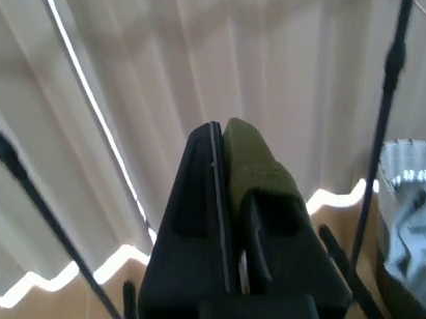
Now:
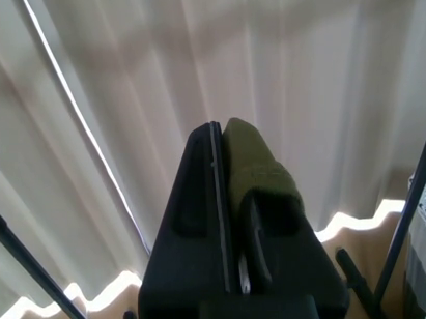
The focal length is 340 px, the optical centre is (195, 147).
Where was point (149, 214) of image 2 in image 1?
[149, 189]
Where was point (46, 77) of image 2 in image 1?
[63, 59]
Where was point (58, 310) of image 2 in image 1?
[65, 283]
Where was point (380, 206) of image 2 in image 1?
[358, 184]
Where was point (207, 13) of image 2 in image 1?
[197, 7]
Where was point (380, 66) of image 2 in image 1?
[348, 55]
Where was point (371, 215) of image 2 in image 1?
[349, 192]
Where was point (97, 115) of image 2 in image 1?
[104, 94]
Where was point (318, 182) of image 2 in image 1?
[299, 162]
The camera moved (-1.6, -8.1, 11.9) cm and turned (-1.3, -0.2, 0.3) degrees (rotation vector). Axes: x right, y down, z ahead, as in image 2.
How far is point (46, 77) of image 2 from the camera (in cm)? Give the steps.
In image 1: (63, 59)
Lens distortion: small
With the camera's turn undone = (63, 59) rotated by (1.3, 0.2, -0.3) degrees = (63, 52)
Disparity in y = 52 − 77 = -25 px
Pixels from centre = 52 − 147 = -95 px
Depth = (focal length × move down − pixels from centre × move ahead) ÷ disparity = (340 × (-8.1) − (-95) × 11.9) ÷ (-25) = (-2754 − (-1130.5)) ÷ (-25) = -1623.5 ÷ (-25) = 64.9 cm
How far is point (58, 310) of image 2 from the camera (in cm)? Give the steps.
In image 1: (65, 283)
Lens distortion: small
With the camera's turn undone = (65, 283) rotated by (1.3, 0.2, -0.3) degrees = (68, 275)
Disparity in y = 275 − 310 = -35 px
Pixels from centre = 275 − 147 = 128 px
Depth = (focal length × move down − pixels from centre × move ahead) ÷ disparity = (340 × (-8.1) − 128 × 11.9) ÷ (-35) = (-2754 − 1523.2) ÷ (-35) = -4277.2 ÷ (-35) = 122.2 cm
